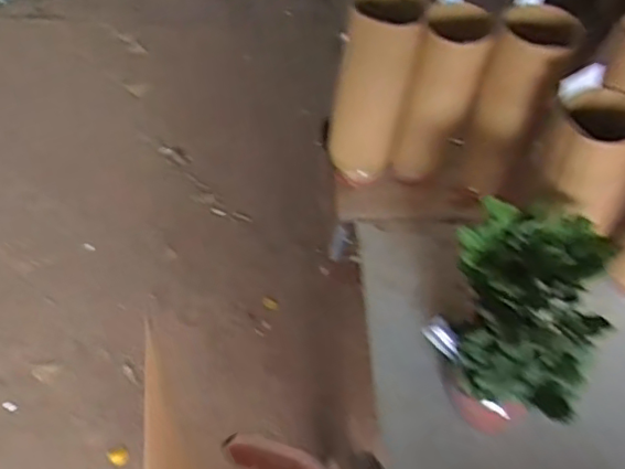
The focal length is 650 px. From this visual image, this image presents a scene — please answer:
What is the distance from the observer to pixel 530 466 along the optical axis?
3.481 feet

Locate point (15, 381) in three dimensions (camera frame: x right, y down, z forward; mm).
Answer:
(-694, 343, 1481)

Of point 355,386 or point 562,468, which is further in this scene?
point 355,386

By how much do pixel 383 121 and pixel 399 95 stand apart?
2.74 inches

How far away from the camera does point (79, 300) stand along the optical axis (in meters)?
1.627

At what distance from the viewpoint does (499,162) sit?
1.231 meters

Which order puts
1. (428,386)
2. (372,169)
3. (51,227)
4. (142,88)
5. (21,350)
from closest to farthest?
1. (428,386)
2. (372,169)
3. (21,350)
4. (51,227)
5. (142,88)

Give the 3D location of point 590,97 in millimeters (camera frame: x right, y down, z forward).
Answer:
(457, -227, 1106)

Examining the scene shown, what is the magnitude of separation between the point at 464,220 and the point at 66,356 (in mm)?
967

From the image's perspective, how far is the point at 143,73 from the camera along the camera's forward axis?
2215 millimetres

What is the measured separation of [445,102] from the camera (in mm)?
1238

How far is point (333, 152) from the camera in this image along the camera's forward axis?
1362mm

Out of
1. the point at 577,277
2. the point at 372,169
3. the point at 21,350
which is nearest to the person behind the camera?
the point at 577,277

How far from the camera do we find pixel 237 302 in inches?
66.61

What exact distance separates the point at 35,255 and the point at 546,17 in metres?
1.407

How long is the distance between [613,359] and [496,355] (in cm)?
28.8

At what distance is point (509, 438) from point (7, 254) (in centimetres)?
138.2

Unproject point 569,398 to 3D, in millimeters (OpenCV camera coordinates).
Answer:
(350, 224, 926)

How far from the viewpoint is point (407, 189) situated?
1.408 m

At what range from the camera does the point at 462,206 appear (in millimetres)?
1354

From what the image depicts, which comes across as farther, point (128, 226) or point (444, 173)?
point (128, 226)

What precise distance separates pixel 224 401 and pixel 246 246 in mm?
431

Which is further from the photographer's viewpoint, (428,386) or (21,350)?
(21,350)
